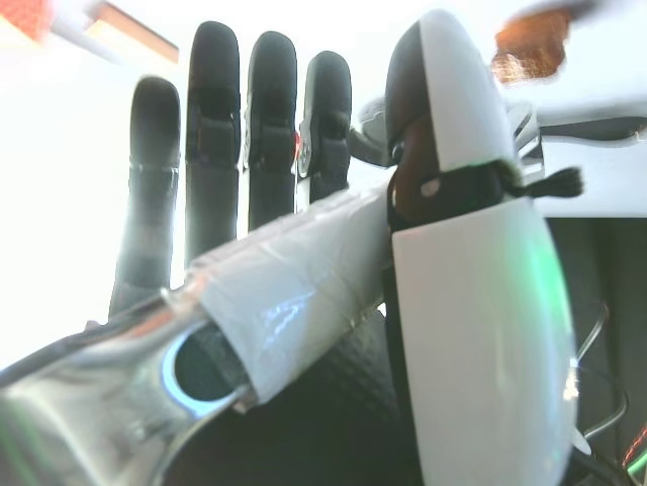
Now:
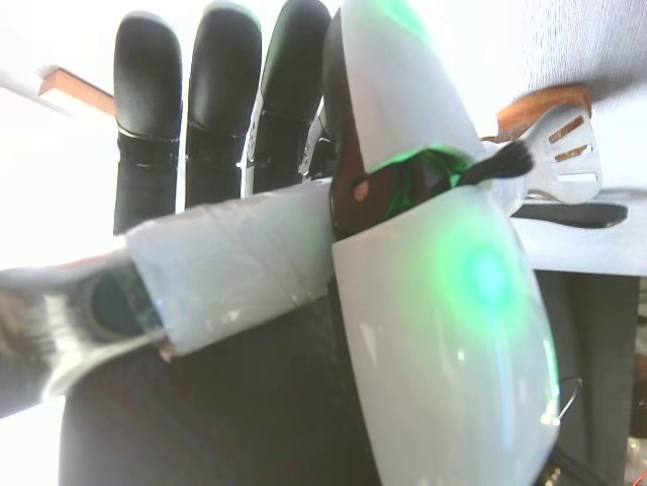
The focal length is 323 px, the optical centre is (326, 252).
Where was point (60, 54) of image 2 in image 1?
out of view
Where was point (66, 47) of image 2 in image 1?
out of view
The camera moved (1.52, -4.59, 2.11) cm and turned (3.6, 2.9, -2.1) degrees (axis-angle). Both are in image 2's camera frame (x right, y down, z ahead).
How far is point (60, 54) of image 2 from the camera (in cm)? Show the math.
In image 1: out of view, so can't triangulate
Depth ~ 17.8 cm
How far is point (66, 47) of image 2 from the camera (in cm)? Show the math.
In image 1: out of view, so can't triangulate
Depth ~ 17.3 cm
